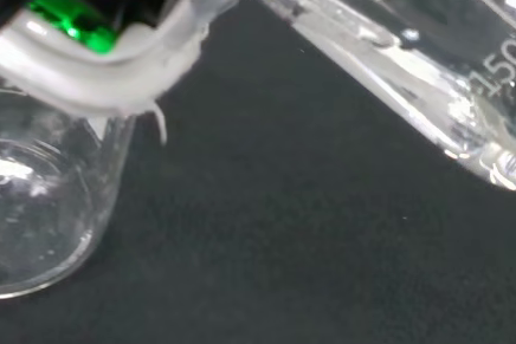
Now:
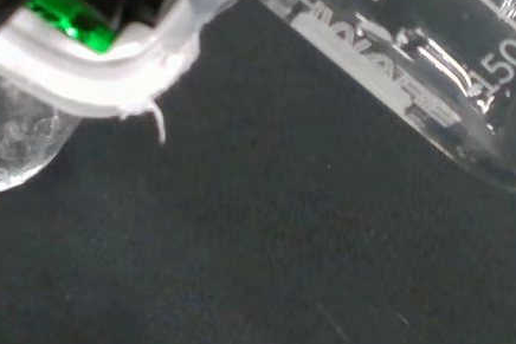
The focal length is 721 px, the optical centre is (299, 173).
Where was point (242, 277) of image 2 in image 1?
out of view
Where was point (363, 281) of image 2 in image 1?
[463, 338]
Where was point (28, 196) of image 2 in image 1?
[72, 287]
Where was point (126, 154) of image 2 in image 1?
[174, 231]
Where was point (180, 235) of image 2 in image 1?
[240, 309]
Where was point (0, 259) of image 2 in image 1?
out of view
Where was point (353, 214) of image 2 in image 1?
[439, 265]
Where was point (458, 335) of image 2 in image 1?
out of view
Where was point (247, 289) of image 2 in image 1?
out of view
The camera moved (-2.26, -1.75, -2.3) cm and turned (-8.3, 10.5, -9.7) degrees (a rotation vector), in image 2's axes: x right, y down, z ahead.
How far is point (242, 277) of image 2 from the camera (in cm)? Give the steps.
Same point in image 1: out of view, so can't triangulate
Depth by eye ~ 24.4 cm
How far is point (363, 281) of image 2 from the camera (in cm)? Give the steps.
Same point in image 1: (463, 338)
Lens distortion: small
Corrected for the turn = (463, 338) rotated by (8.3, -10.5, 9.7) degrees = (306, 242)
Parallax in x = 306 - 363 = -57 px
Pixels from centre = 306 - 299 = 7 px
Depth = (focal length * move right - pixels from centre * move ahead) / parallax = (721 * (-2.26) - 7 * (-2.3)) / (-57) = (-1629.46 - (-16.1)) / (-57) = -1613.36 / (-57) = 28.3 cm
